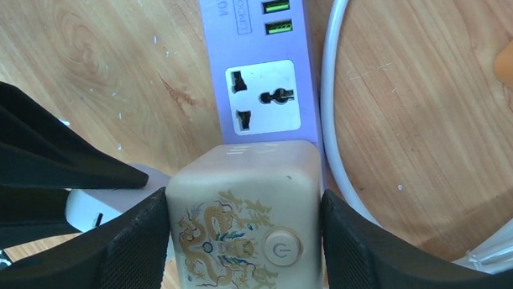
1. Would a block dropped immediately to the image-right of the beige cube plug at pixel (243, 197) crowd the space between the beige cube plug at pixel (243, 197) and the white plug at pixel (95, 205)?
no
2. Counting items across the picture from one side, which side, left or right, should you count from for the white plug at pixel (95, 205) to be counted after the beige cube plug at pixel (243, 197)?
right
